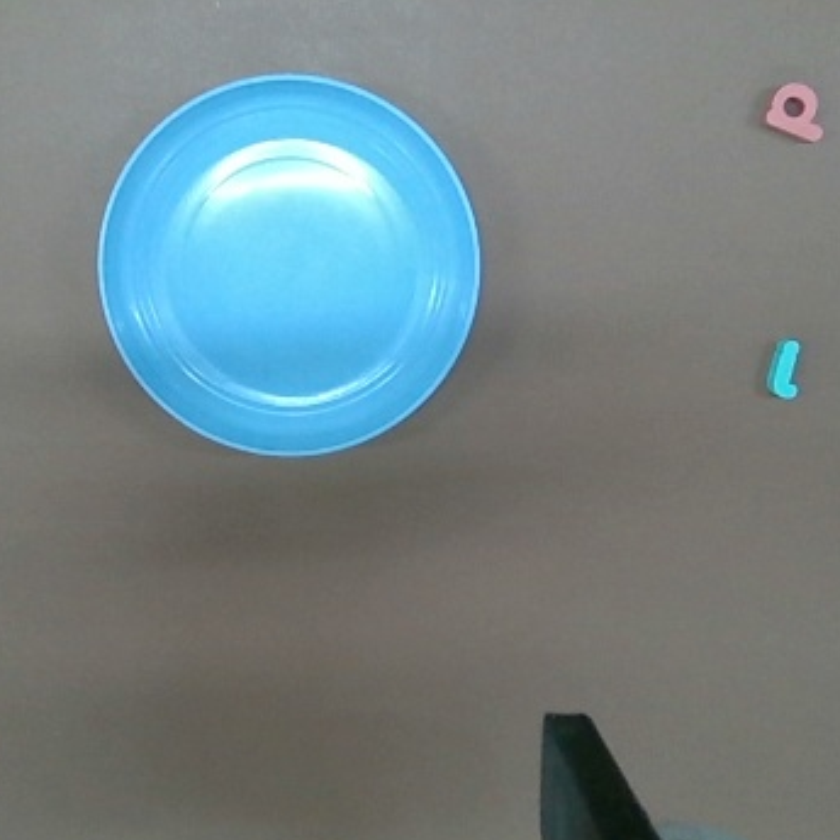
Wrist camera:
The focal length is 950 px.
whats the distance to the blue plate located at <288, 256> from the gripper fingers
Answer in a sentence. I estimate 36.6 centimeters.
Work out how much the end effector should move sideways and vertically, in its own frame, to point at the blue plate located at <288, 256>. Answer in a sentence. It's 1.1 centimeters to the left and 9.7 centimeters up.
